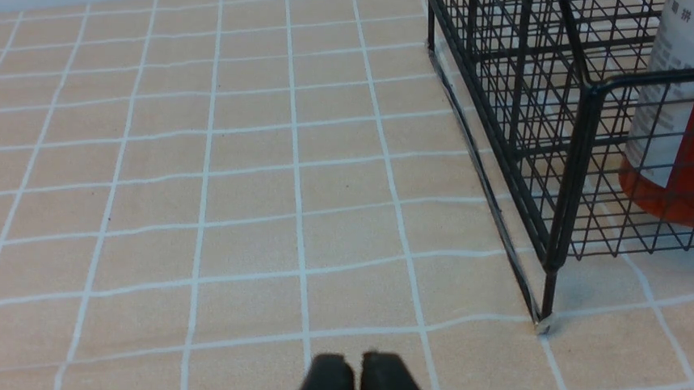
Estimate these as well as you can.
**Can you see whether the spot at (327, 299) or the spot at (46, 215) is farther from the camera?**
The spot at (46, 215) is the farther one.

**Tell me: the spot at (266, 49) or the spot at (107, 362), which is nearer the camera?**
That's the spot at (107, 362).

**What's the camera's distance to the spot at (682, 96)?**
Roughly 27.7 centimetres from the viewpoint.

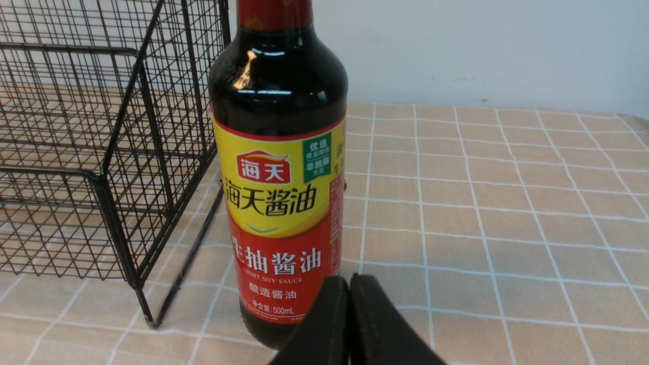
**Can you see whether the spot at (133, 225) or the soy-sauce bottle located at (278, 167) is farther from the camera?**
The spot at (133, 225) is the farther one.

**Tell me: the spot at (34, 311) or the spot at (245, 122), which is nearer the camera?**
That's the spot at (245, 122).

**What's the camera's distance to the spot at (6, 215)?**
Roughly 36.4 centimetres from the viewpoint.

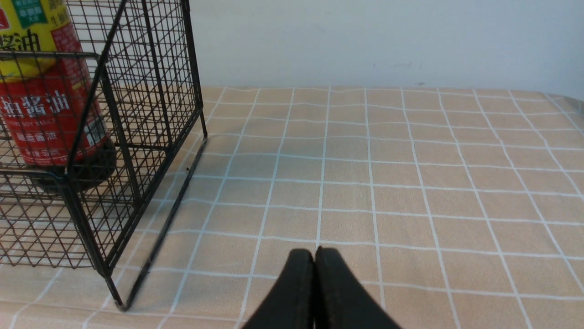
**Can you see whether the spot at (544, 63) or the soy-sauce bottle located at (43, 104) is farther from the camera?**
The spot at (544, 63) is the farther one.

**Tell me: the spot at (430, 76) or the spot at (407, 170), which is nearer the camera?**
That's the spot at (407, 170).

**What's the camera's distance to the spot at (446, 263)?**
Roughly 34.0 centimetres from the viewpoint.

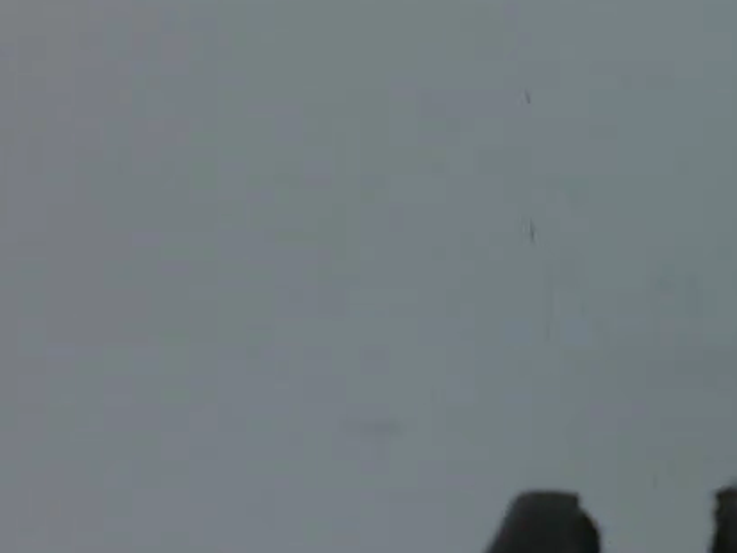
**What's the camera's distance to the spot at (564, 25)?**
Roughly 49.2 centimetres from the viewpoint.

